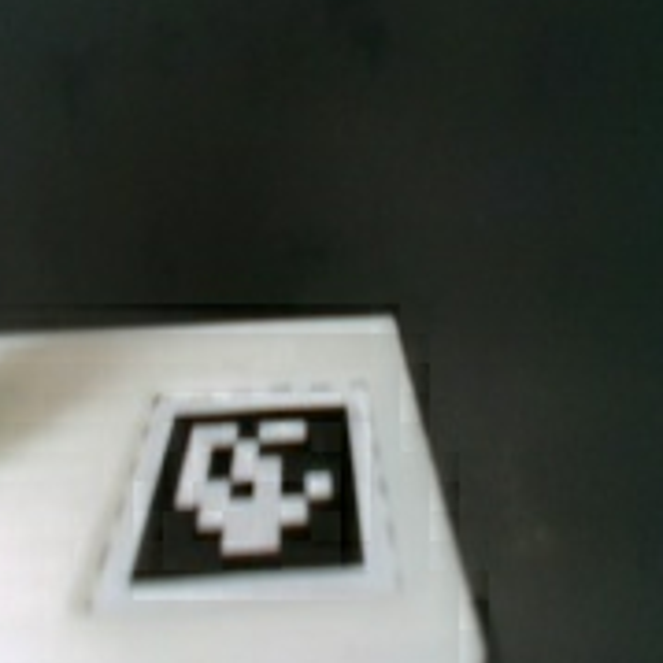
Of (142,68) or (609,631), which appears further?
(609,631)

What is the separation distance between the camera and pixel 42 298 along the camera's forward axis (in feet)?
0.452

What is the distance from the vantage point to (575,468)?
0.502 ft

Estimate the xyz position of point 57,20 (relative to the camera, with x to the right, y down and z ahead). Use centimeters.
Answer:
(-6.0, -3.8, 12.7)

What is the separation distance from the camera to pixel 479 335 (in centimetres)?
14.5

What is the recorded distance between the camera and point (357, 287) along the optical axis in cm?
14.1

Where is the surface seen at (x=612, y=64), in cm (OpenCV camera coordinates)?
(6.4, -3.4, 13.5)

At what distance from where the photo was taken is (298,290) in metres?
0.141

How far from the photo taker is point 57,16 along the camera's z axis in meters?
0.127

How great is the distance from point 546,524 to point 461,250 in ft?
0.161

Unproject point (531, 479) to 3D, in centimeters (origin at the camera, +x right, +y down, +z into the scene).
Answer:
(5.2, 2.2, 15.3)

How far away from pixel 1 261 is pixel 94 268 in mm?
21

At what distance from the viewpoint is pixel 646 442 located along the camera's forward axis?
6.01 inches

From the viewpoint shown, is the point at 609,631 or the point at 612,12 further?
the point at 609,631

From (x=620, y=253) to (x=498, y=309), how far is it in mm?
30

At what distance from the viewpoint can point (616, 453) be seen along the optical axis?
0.501 feet

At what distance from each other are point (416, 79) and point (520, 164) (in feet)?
0.090

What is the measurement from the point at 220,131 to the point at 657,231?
10.5 centimetres

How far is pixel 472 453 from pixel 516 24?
6.0 cm

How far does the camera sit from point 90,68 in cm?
12.9
